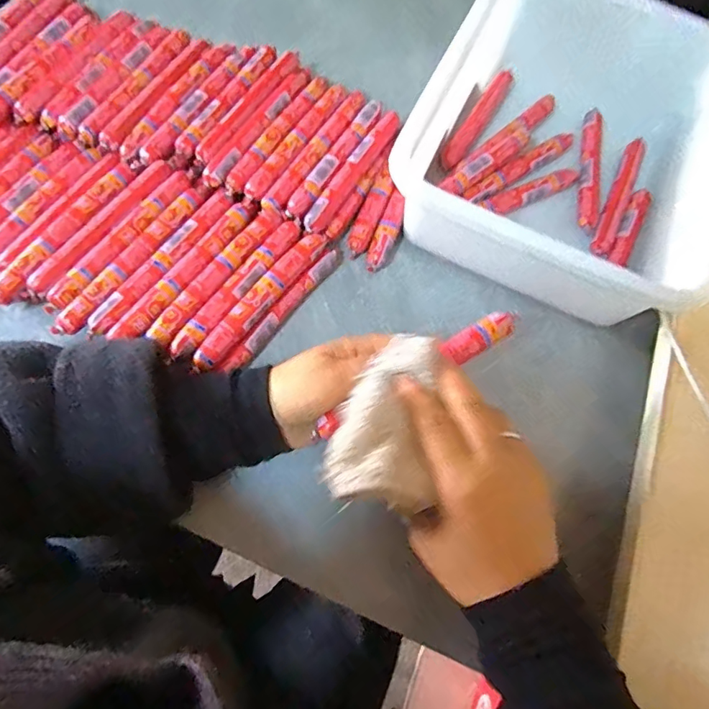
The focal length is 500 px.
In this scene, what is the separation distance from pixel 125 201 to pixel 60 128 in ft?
0.344

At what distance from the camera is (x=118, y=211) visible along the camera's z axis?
41.3 centimetres

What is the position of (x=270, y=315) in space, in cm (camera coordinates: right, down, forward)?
(-7.0, -3.2, 41.1)

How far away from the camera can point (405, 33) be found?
597 mm

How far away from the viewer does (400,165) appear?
0.383 m

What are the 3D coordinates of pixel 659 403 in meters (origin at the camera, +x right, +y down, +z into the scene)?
(0.221, 0.035, 0.361)

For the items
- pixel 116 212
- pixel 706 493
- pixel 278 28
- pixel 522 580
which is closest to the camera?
pixel 522 580

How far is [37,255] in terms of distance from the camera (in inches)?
15.32

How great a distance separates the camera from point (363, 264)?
0.451 m

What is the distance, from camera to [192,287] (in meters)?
0.395

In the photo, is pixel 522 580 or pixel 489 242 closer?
pixel 522 580

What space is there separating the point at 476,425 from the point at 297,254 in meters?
0.216

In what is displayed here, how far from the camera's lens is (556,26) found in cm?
49.7

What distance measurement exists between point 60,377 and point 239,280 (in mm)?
152

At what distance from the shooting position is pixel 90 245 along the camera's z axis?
1.308ft

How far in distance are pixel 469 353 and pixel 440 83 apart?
0.754 ft

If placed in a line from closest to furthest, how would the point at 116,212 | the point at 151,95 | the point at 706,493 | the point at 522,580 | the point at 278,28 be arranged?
1. the point at 522,580
2. the point at 706,493
3. the point at 116,212
4. the point at 151,95
5. the point at 278,28

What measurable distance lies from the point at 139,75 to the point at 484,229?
355 mm

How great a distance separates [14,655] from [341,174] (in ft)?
1.296

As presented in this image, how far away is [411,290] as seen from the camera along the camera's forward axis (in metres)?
0.453

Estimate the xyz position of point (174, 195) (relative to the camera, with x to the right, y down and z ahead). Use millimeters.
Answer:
(-154, -136, 425)

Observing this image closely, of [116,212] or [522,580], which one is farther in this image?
[116,212]
